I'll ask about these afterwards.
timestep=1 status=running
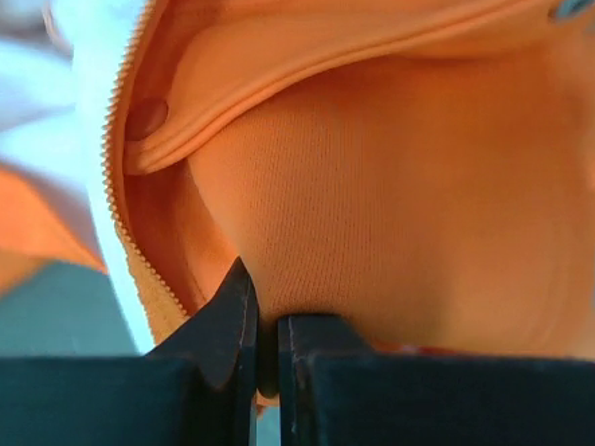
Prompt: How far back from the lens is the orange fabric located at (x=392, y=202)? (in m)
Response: About 0.130 m.

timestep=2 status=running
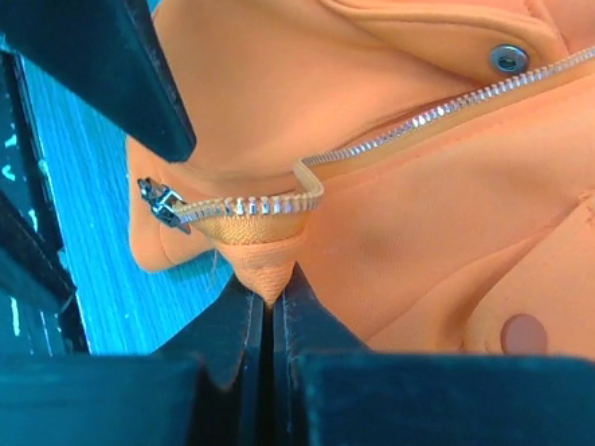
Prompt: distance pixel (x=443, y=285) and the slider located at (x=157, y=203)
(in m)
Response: About 0.097 m.

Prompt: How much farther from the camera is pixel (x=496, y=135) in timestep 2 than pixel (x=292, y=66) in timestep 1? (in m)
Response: 0.038 m.

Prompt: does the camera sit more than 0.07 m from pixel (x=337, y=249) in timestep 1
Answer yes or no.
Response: Yes.

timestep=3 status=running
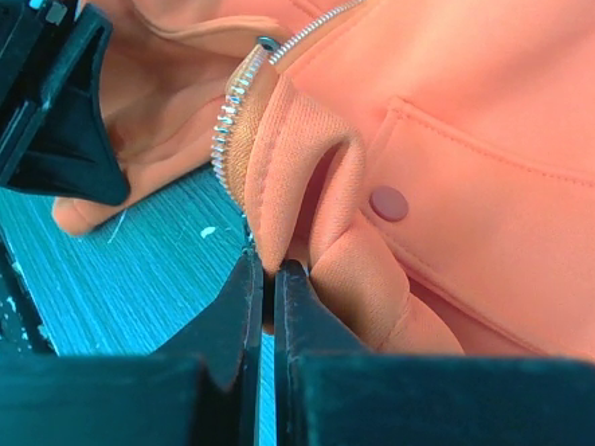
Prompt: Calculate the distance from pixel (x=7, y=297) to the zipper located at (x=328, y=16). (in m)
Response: About 0.273 m.

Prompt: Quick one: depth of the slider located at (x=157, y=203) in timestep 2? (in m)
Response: About 0.141 m.

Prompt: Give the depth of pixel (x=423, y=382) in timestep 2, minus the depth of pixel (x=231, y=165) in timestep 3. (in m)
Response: -0.098 m.

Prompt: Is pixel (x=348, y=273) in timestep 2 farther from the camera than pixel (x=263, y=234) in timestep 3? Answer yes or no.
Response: Yes.

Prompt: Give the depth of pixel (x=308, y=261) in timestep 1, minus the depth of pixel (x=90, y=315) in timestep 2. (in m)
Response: -0.157 m.

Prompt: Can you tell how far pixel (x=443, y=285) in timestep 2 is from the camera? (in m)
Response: About 0.177 m.

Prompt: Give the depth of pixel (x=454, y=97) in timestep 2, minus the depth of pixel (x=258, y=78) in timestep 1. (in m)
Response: 0.073 m.

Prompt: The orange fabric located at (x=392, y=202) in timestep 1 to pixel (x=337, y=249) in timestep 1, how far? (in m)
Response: About 0.024 m.

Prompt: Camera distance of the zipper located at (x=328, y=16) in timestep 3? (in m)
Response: About 0.237 m.

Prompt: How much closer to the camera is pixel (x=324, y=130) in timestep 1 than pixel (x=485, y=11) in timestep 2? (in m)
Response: 0.045 m.

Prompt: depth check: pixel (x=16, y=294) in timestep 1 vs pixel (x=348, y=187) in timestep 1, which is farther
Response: Pixel (x=16, y=294) in timestep 1.

